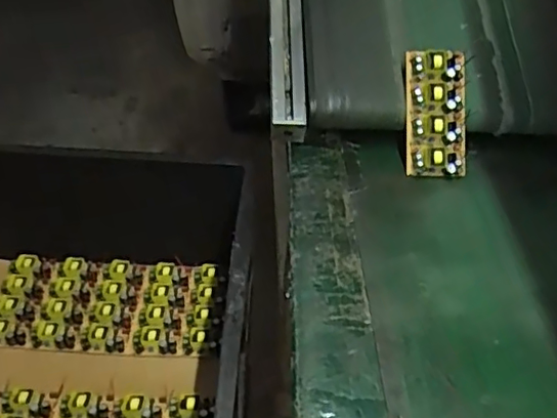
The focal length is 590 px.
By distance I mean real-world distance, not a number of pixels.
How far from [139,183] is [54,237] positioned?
0.546 ft

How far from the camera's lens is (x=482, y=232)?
0.694 metres

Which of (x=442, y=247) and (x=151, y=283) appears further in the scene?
(x=151, y=283)

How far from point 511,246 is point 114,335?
1.776 feet

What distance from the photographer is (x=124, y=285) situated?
2.945 feet

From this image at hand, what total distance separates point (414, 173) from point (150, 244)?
1.347ft

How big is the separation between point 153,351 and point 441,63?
558 mm

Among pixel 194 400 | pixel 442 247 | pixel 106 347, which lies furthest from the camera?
pixel 106 347

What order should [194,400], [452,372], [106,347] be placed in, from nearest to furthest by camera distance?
[452,372] < [194,400] < [106,347]

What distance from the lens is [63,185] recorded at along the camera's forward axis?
82.2 cm

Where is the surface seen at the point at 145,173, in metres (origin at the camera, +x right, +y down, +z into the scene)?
(-0.182, -0.049, 0.821)

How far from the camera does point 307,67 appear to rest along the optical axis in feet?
2.723

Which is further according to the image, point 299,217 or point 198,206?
point 198,206

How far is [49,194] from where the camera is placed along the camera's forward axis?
0.825 m

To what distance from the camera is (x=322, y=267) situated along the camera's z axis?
0.615 m

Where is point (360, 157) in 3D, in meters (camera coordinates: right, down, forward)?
(0.111, -0.069, 0.793)

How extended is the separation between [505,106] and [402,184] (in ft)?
0.661

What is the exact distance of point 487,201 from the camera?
0.738 m

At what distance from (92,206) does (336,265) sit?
1.317 ft

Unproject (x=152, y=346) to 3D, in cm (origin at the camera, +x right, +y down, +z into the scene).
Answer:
(-17.6, 19.2, 83.2)

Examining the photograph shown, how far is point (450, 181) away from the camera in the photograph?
0.759 m

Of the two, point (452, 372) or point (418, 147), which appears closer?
point (452, 372)

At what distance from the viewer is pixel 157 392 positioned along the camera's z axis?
0.766 m
